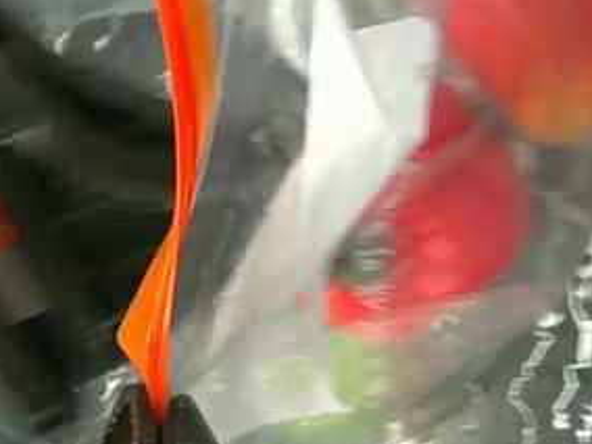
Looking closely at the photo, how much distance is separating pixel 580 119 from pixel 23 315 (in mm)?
215

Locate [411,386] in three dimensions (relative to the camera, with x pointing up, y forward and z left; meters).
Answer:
(-0.067, 0.336, -0.046)

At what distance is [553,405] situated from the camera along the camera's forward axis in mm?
307

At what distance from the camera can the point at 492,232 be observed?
1.044ft

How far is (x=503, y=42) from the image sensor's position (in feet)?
1.038

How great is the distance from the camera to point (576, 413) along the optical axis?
0.993ft

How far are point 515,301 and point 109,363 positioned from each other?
177 mm

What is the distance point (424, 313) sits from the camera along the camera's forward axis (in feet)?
1.091

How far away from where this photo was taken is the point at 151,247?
0.186m

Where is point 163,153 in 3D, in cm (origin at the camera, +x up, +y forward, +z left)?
(1.6, 19.3, 3.1)

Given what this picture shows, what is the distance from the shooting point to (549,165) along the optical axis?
1.010 feet

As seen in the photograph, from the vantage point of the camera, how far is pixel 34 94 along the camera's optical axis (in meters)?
0.147

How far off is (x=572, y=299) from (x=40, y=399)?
19.9 centimetres

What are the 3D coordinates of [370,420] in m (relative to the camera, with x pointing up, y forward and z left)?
(-0.083, 0.346, -0.031)

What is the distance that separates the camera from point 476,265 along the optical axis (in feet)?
1.055
